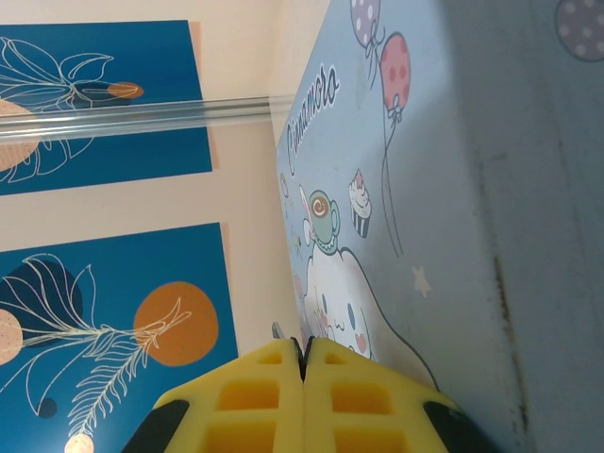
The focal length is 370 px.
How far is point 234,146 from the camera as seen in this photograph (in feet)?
2.58

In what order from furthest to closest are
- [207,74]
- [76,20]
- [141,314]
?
1. [141,314]
2. [207,74]
3. [76,20]

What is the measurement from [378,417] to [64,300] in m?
0.80

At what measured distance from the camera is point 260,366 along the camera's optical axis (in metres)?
0.08

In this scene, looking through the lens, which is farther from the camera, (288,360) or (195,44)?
(195,44)

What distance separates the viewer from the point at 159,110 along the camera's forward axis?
0.74 metres

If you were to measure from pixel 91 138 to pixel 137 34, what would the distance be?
1.008 ft

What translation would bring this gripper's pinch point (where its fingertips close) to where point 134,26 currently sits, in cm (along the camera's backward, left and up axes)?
(-41.1, 22.9, 30.8)

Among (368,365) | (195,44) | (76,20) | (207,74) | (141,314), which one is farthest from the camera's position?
(141,314)

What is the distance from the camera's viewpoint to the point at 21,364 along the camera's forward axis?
676 millimetres

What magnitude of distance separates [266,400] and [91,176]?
790mm

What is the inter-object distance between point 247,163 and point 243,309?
0.30 metres

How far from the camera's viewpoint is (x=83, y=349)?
0.70 meters

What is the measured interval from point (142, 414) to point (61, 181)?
47.8 cm

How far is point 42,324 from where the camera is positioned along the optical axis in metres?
0.69

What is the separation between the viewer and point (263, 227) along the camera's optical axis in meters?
0.77

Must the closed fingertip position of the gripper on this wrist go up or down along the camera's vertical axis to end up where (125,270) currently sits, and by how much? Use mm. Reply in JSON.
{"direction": "down", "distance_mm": 52}

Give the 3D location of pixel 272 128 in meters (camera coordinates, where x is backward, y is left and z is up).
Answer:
(-0.802, 0.060, 0.211)

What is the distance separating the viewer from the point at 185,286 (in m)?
0.74

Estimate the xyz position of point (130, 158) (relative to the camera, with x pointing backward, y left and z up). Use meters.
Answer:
(-0.751, 0.345, 0.139)

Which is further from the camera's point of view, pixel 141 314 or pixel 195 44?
pixel 141 314

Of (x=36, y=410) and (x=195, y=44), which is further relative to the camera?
(x=36, y=410)

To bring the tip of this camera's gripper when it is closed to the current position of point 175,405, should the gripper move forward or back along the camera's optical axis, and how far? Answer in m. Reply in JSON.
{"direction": "back", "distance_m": 0.031}

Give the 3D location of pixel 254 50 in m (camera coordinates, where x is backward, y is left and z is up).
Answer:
(-0.599, 0.074, 0.286)

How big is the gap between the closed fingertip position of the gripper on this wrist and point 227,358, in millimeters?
693

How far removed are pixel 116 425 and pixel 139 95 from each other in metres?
0.62

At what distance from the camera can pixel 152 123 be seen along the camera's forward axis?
754mm
